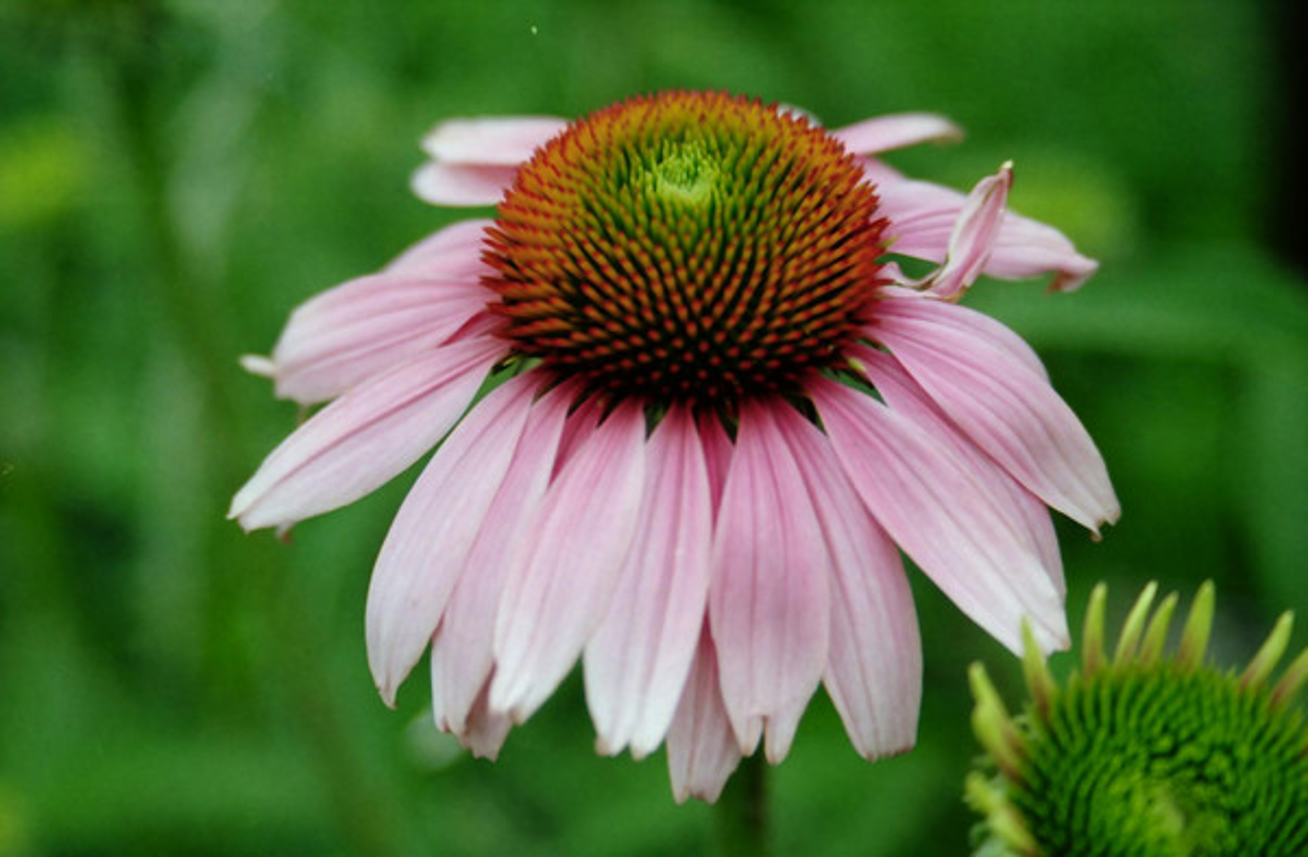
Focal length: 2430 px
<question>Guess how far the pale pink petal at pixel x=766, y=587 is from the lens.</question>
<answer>20.3 centimeters, roughly.</answer>
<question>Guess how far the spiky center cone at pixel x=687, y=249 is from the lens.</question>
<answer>22.7 centimeters, roughly.</answer>
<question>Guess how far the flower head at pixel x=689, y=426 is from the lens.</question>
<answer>22.0 centimeters, roughly.</answer>
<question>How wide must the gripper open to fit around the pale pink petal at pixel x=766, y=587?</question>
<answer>That'd be about 0.9 centimeters.</answer>
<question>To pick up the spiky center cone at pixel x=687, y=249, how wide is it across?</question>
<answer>That'd be about 3.7 centimeters.</answer>
